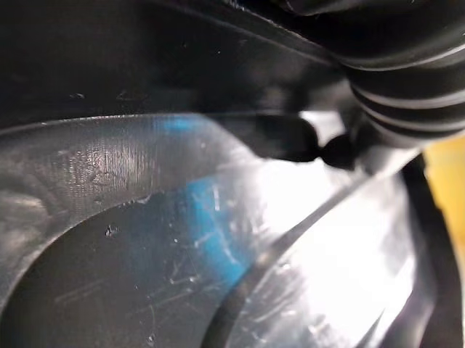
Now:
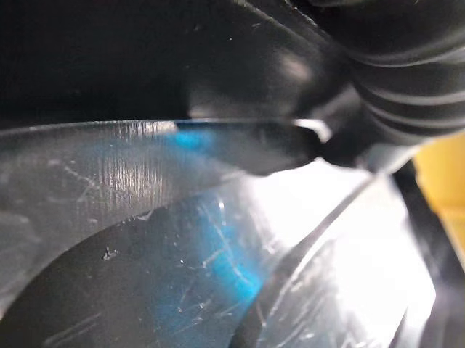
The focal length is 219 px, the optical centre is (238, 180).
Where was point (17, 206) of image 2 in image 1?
moved
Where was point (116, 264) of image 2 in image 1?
moved
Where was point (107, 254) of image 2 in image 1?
moved
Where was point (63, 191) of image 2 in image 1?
moved
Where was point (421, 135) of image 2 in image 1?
on the gripper
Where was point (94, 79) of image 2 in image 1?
on the gripper
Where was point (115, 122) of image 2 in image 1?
moved
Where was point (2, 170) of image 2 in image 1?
moved
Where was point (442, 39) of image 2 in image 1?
on the gripper
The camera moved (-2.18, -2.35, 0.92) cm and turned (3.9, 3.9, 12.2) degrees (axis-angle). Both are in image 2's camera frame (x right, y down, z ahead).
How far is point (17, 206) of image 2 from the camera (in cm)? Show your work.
In image 1: it moved, so can't triangulate
Depth ≈ 6.4 cm
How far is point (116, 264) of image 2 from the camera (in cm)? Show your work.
In image 1: it moved, so can't triangulate
Depth ≈ 7.5 cm
